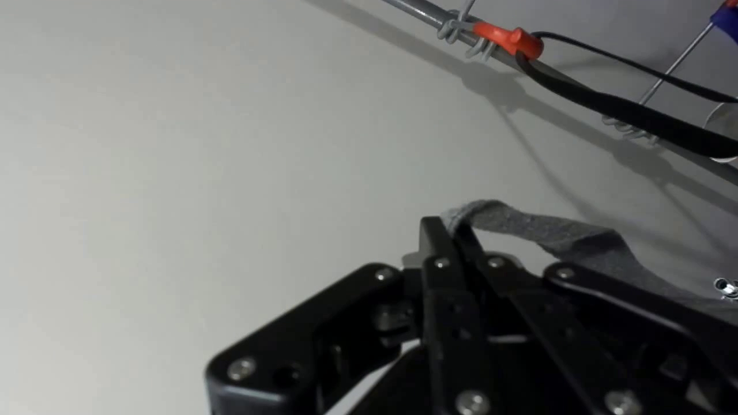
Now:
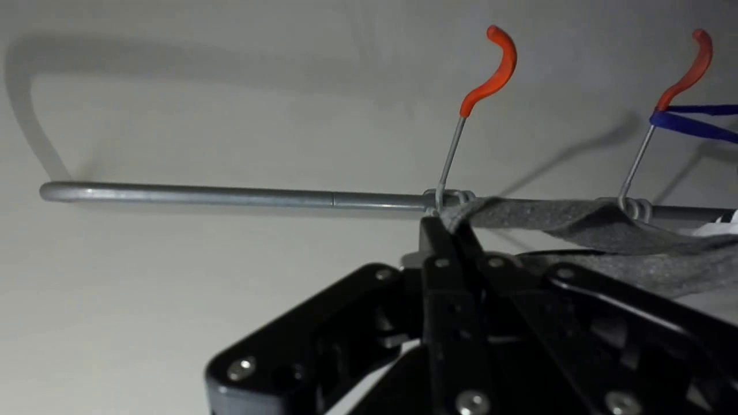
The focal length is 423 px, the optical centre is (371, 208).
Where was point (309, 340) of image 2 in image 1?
on the gripper
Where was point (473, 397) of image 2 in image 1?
on the gripper
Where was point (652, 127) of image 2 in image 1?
[710, 25]
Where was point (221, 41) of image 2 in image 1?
out of view
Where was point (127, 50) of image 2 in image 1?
out of view
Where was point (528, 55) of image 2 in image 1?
out of view
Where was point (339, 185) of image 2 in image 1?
out of view
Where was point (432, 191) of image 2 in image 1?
[455, 12]
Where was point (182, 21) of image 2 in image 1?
out of view
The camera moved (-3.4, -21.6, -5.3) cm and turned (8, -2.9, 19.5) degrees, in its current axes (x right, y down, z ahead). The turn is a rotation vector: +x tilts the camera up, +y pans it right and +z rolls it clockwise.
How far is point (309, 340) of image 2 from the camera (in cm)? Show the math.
Match in image 1: it moves with the camera, so can't triangulate
Estimated depth ≈ 9.4 cm
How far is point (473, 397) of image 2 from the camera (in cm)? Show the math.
Match in image 1: it moves with the camera, so can't triangulate
Estimated depth ≈ 7.0 cm
